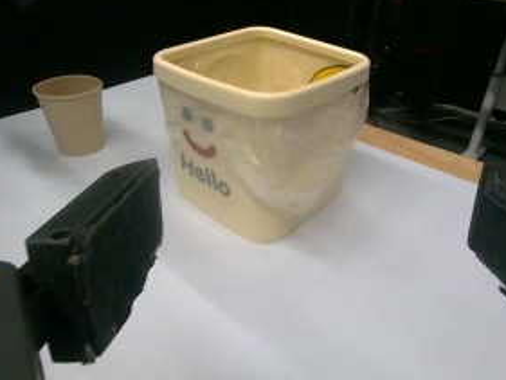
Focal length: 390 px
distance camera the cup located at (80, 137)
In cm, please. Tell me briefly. From the viewpoint of this photo, the cup located at (80, 137) is 47.0 centimetres away.
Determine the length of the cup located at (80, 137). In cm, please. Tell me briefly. The estimate for the length of the cup located at (80, 137) is 10.2 centimetres.
